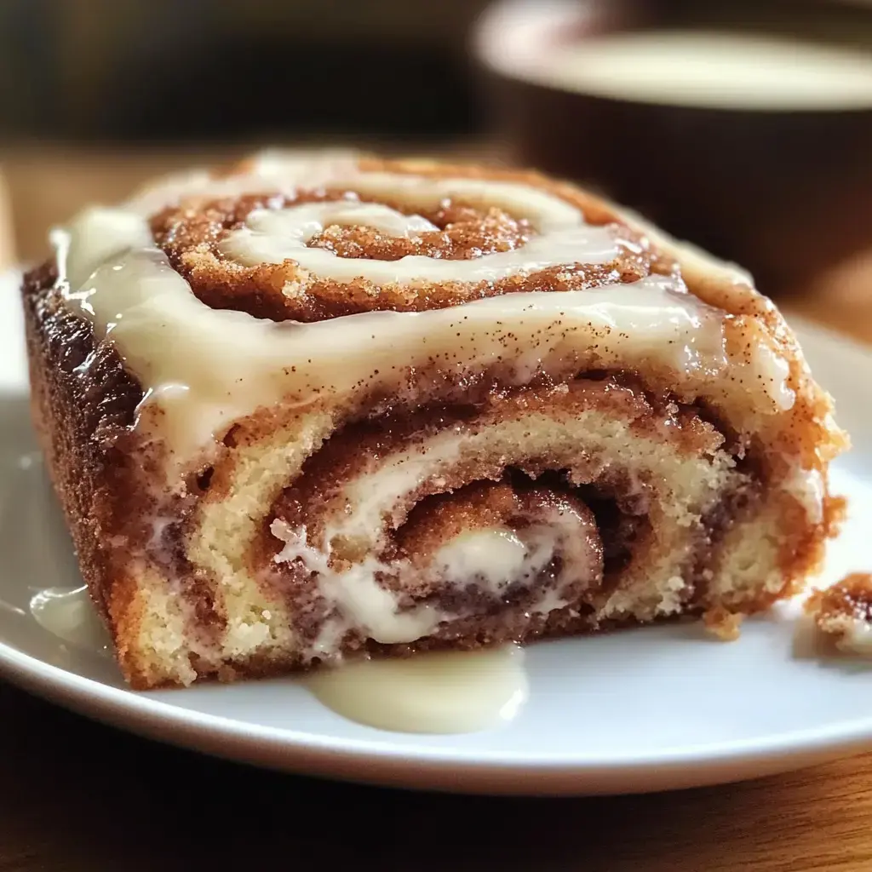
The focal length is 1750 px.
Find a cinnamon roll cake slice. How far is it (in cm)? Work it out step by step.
Position in the image: (413, 415)
Opposite edges: (35, 397), (840, 445)
Size in pixels = √((840 - 35)² + (445 - 397)²) = 806 px
Actual size ≈ 10.0 cm
Distance = focal length · actual size / size in pixels = 1750 · 10.0 / 806 = 21.7 cm
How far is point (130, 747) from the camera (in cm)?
19.9
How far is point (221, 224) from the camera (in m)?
0.237
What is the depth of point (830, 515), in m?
0.227
